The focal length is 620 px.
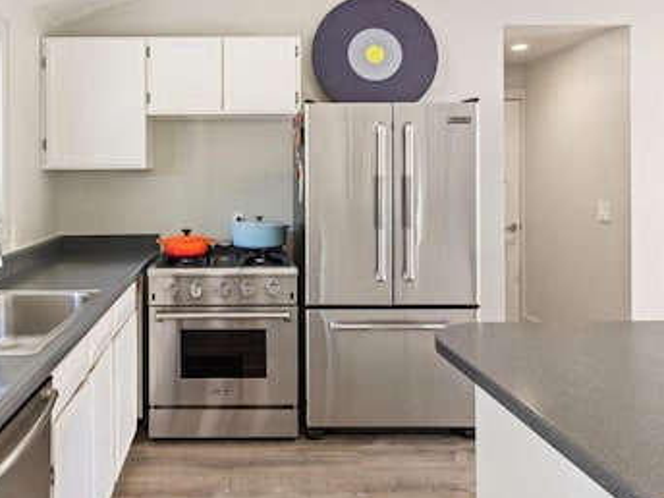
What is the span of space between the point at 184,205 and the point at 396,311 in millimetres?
1375

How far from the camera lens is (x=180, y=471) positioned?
8.88 feet

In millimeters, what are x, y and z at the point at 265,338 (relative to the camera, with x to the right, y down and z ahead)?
(-340, 441, 3082)

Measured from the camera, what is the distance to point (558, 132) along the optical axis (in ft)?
15.5

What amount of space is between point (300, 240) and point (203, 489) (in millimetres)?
1341

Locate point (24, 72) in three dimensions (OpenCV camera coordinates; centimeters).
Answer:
(-153, -88, 285)

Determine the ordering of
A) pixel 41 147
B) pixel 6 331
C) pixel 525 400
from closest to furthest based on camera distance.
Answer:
pixel 525 400 → pixel 6 331 → pixel 41 147

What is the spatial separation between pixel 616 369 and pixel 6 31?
2681 millimetres

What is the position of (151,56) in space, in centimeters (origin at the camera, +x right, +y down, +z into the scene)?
(-97, -103, 318)

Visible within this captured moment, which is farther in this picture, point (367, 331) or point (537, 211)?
point (537, 211)

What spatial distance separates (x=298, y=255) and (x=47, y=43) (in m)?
1.78

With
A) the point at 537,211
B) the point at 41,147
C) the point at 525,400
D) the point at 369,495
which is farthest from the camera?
the point at 537,211

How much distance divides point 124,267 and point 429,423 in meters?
1.69

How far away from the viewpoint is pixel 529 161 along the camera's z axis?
5.12 metres

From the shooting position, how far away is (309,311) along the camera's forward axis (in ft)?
10.3

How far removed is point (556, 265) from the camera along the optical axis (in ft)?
15.7

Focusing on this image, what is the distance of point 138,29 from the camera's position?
11.2 feet

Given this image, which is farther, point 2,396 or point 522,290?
point 522,290

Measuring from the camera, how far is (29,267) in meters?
2.77

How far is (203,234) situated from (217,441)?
1197 millimetres

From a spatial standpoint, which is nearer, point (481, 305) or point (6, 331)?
point (6, 331)

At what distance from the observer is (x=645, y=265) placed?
4036 mm

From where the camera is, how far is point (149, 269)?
3.04 m
